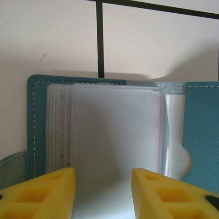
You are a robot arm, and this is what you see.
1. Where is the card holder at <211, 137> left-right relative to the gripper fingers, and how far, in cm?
Right: 6.3 centimetres.
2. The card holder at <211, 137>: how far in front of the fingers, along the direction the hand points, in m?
Approximately 0.018 metres.
